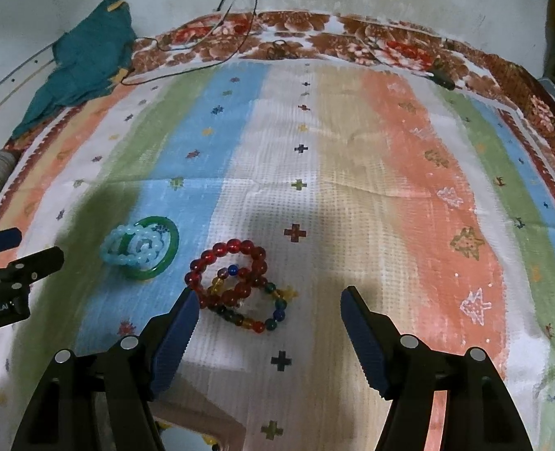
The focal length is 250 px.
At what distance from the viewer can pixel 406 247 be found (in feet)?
0.71

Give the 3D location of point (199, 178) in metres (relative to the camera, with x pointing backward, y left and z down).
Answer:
(-0.283, 0.091, -0.056)

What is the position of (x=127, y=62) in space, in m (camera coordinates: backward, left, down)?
(-0.581, 0.479, -0.528)

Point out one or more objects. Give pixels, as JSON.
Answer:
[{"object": "clear box", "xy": [192, 443]}, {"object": "red bead bracelet", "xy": [233, 274]}, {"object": "multicolour bead bracelet", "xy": [275, 311]}]

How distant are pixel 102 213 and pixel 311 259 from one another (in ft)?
0.84

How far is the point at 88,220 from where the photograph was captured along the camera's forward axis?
257mm

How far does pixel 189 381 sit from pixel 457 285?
0.829 feet

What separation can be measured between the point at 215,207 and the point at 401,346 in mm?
223

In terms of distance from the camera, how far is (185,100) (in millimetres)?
408

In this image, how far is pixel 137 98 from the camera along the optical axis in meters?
0.44

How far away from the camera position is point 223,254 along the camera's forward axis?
0.739 ft

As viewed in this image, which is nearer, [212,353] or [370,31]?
[212,353]

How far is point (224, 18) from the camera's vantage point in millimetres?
632

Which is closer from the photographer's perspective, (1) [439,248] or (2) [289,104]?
(1) [439,248]

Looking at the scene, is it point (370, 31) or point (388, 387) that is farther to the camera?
point (370, 31)

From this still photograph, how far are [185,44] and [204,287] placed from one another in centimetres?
77.9

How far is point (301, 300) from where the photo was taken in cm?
19.7

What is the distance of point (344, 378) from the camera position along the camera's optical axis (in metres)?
0.16
